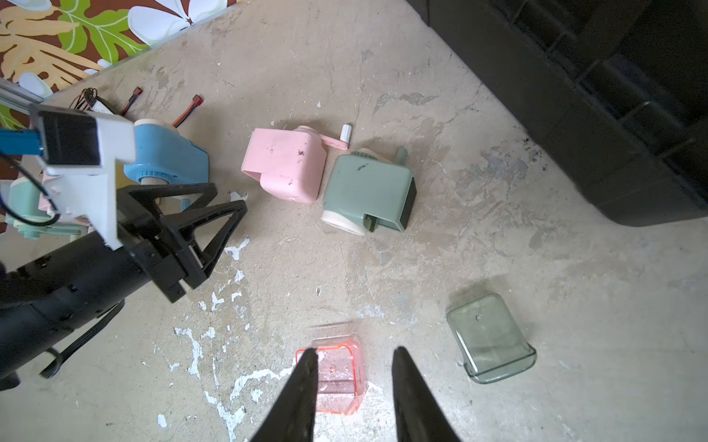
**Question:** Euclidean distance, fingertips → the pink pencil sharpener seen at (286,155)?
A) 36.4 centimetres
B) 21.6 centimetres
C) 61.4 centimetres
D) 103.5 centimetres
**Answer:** B

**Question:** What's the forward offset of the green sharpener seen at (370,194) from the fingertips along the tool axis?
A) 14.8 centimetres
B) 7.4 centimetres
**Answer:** A

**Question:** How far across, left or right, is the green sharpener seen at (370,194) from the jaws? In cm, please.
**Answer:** 1.4 centimetres to the right.

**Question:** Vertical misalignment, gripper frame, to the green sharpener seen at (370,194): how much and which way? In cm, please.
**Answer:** 0.7 centimetres up.

